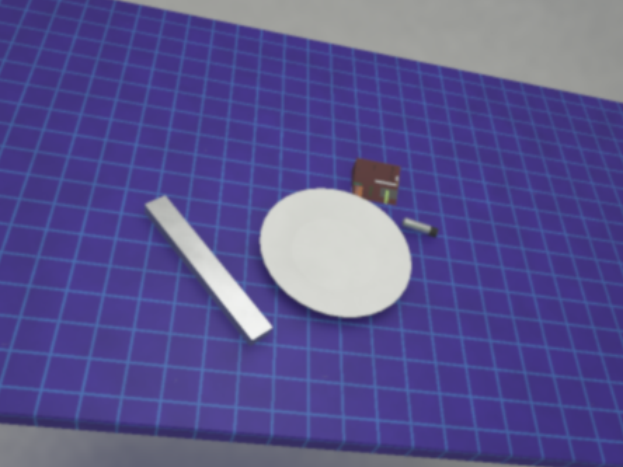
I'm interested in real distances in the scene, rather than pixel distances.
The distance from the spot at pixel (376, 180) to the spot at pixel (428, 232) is 10.8 cm.
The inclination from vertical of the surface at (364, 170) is 62°.
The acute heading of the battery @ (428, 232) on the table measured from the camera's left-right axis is 12°.
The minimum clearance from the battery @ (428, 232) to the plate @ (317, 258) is 1.7 cm.
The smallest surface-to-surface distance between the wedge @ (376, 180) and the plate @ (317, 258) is 1.8 cm.
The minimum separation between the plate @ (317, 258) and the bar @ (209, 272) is 4.4 cm.
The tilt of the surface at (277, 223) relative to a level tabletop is 13°.
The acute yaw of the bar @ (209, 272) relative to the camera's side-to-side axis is 50°.
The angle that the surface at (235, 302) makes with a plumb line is 89°.
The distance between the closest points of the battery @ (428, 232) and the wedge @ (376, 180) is 3.0 cm.
